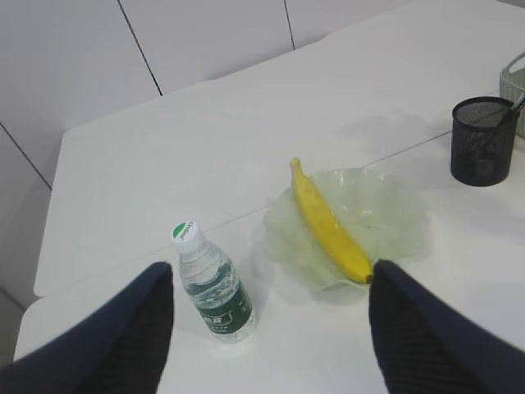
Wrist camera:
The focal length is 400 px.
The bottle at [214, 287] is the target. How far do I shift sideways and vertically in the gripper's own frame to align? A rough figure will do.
Left: 6 cm, down: 18 cm

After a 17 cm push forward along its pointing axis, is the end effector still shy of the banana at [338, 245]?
Yes

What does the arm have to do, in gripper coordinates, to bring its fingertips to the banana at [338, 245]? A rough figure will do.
Right: 9 cm, down: 19 cm, forward: 36 cm

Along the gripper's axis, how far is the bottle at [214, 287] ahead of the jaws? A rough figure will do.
26 cm

